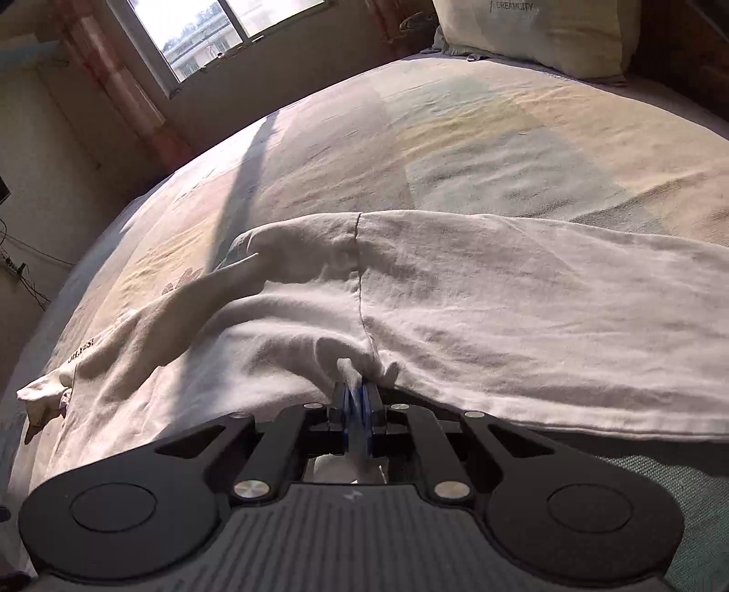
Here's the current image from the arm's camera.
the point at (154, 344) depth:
29.1 cm
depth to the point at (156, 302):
30.8 cm
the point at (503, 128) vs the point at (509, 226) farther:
the point at (503, 128)
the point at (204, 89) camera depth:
184.6 cm
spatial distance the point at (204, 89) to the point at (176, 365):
243.4 cm
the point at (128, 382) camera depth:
28.4 cm
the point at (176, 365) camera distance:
27.1 cm
